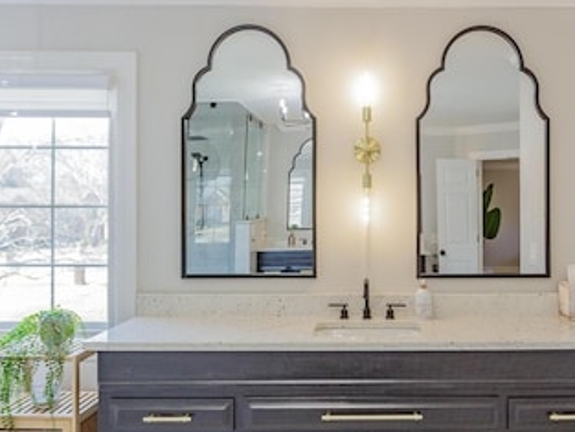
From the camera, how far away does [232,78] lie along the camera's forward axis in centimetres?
304

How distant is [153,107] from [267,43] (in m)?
0.60

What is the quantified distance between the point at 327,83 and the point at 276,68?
0.24 m

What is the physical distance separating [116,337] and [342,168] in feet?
4.11

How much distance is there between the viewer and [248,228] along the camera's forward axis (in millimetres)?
2992

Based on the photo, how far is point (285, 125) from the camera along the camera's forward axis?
3014 mm

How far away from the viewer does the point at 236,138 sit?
3018 mm

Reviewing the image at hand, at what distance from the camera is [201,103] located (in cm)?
304

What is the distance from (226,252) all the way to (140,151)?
0.61 metres

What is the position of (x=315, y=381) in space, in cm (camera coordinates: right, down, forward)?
(10, 61, 235)

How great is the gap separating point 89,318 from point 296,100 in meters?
1.43

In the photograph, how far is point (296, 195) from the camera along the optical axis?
299cm

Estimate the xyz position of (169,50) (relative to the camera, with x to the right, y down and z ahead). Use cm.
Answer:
(-54, -75, 307)

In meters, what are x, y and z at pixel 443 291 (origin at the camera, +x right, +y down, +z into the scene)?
(0.72, 0.35, 2.94)

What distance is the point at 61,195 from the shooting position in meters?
3.17

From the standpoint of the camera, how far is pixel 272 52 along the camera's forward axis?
3034 mm

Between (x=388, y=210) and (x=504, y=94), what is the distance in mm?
744

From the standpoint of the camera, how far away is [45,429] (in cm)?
251
